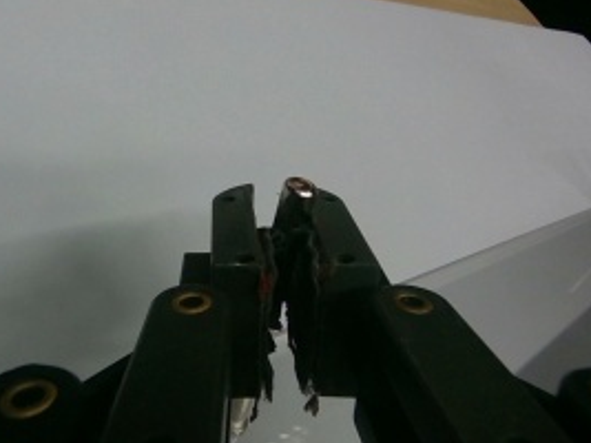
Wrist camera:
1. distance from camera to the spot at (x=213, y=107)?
18.2 centimeters
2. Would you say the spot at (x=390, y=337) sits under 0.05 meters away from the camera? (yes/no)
no
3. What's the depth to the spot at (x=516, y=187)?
28.3 centimeters
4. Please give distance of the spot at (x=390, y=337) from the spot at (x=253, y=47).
17.9 centimeters
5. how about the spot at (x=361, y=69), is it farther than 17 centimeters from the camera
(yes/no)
yes
